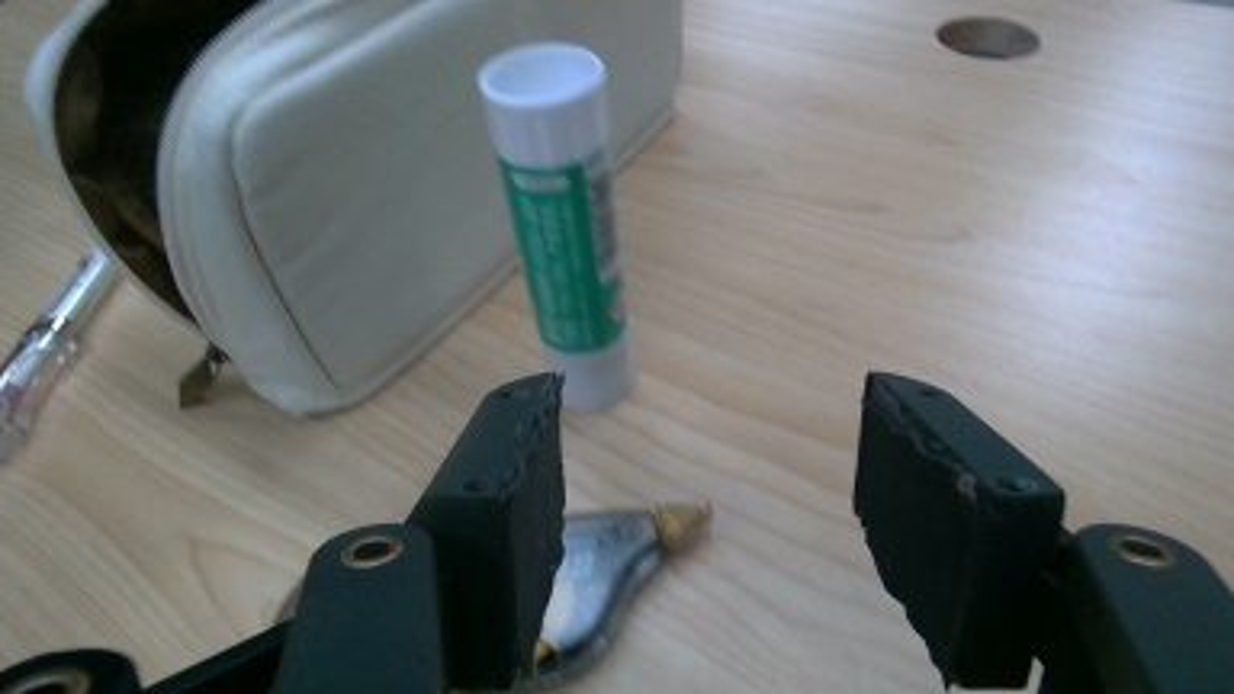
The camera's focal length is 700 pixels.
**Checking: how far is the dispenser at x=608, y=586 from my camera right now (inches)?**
6.2in

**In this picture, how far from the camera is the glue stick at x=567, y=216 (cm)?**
15.3cm

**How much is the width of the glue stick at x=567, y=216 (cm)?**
2.3cm

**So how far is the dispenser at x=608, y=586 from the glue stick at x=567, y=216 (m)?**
0.083m

